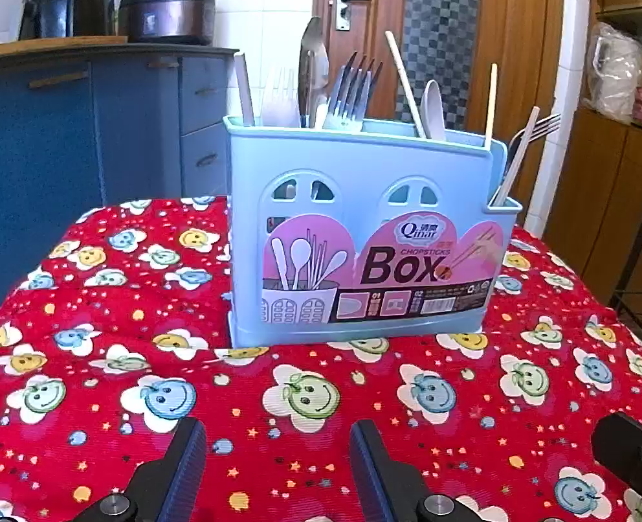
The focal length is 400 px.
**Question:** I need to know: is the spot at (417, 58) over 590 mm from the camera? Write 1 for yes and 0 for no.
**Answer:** 1

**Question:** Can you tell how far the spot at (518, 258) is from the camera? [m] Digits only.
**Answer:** 0.424

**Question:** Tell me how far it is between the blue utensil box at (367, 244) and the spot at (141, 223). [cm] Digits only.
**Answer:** 29.5

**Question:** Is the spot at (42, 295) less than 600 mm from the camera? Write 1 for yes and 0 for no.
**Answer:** 1

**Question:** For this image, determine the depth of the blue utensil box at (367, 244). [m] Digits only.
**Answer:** 0.214

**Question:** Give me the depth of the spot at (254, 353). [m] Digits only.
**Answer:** 0.225

